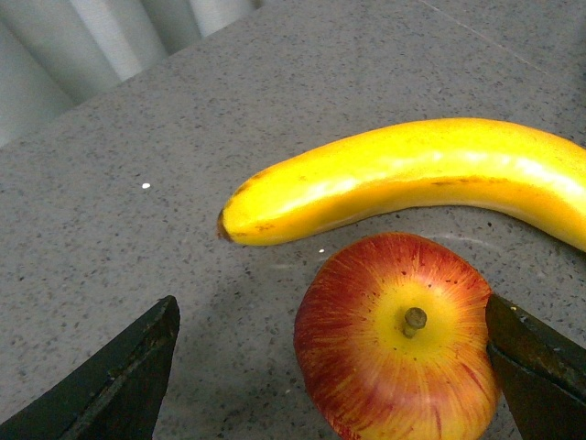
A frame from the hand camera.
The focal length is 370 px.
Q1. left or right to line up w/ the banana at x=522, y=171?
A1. The answer is right.

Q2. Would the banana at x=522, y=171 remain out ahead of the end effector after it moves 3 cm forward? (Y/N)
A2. Y

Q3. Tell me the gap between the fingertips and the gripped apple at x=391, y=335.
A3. About 0.8 in from the gripped apple at x=391, y=335.

